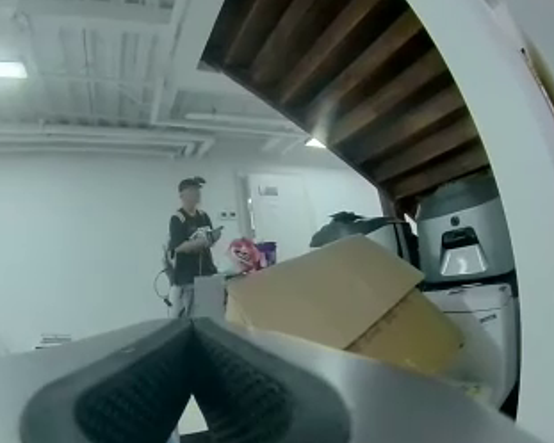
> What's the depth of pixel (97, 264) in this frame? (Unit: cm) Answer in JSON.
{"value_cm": 235.1}
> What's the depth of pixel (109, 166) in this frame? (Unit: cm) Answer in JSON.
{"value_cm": 259.6}
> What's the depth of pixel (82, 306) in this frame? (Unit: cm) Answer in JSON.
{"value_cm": 219.2}
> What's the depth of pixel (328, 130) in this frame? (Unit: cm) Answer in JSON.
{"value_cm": 231.5}
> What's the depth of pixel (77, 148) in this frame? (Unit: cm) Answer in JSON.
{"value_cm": 229.4}
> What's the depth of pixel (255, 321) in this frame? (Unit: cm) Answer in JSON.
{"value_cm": 54.3}
